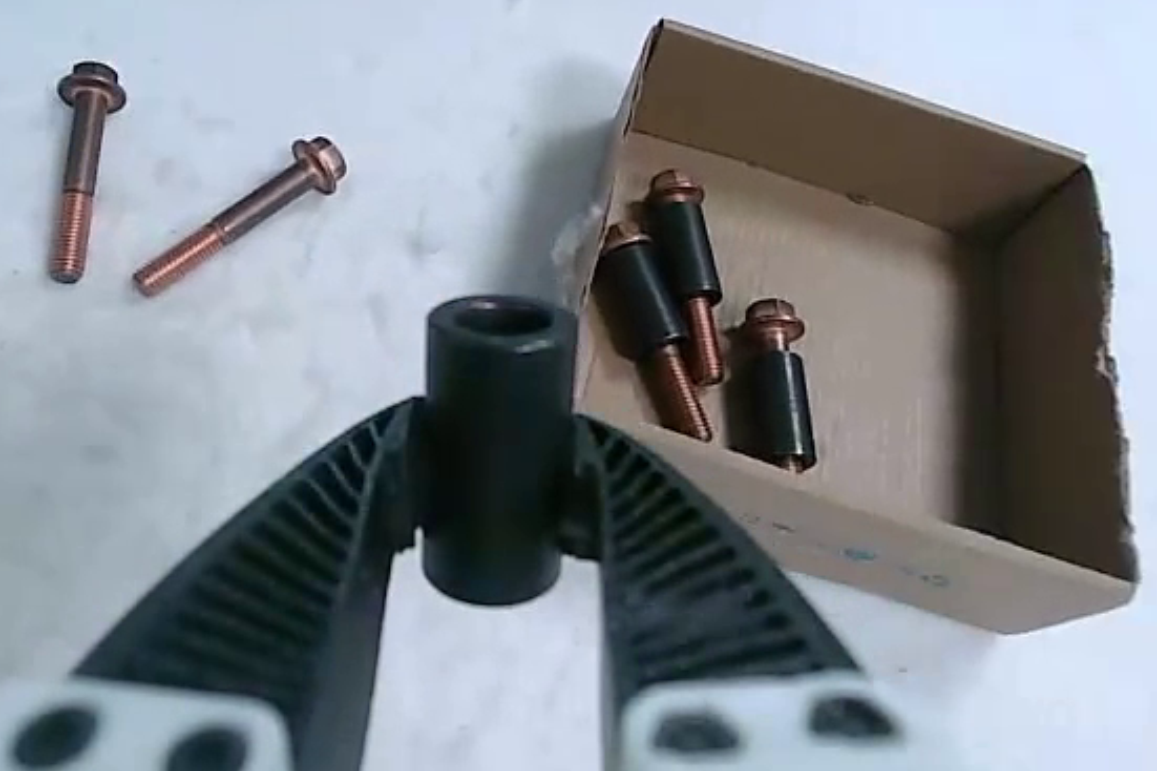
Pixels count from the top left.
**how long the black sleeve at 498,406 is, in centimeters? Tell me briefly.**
That's around 4.3 centimetres.

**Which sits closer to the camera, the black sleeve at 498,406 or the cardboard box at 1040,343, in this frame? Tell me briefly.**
The nearer one is the black sleeve.

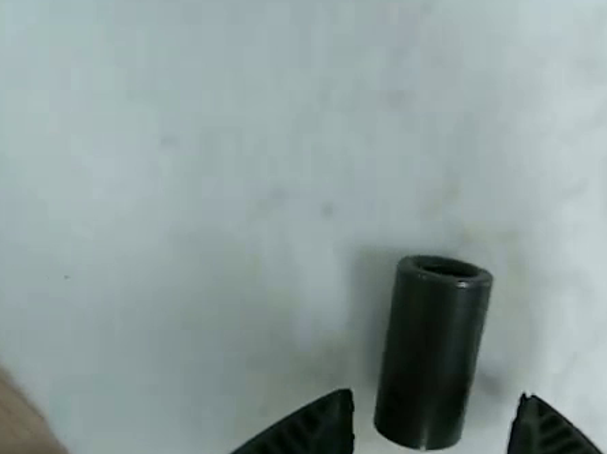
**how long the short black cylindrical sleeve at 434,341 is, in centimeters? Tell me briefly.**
That's around 3.6 centimetres.

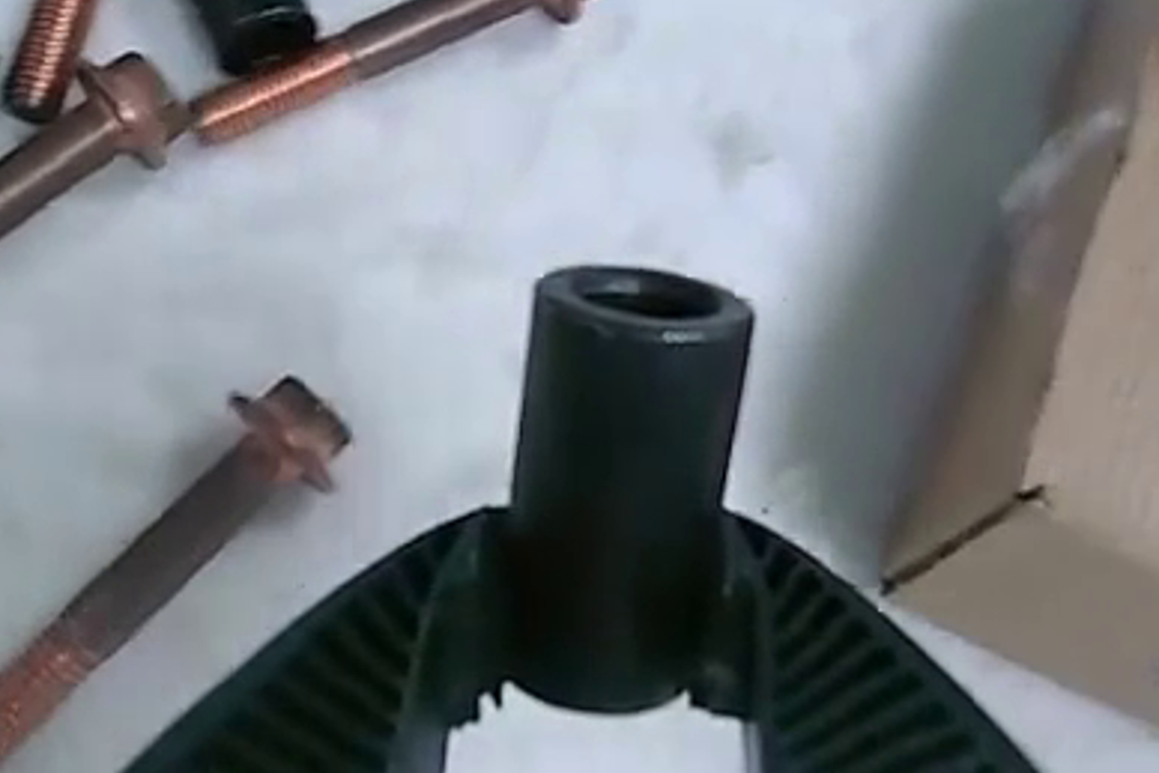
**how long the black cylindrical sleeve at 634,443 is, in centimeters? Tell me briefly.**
That's around 4.0 centimetres.

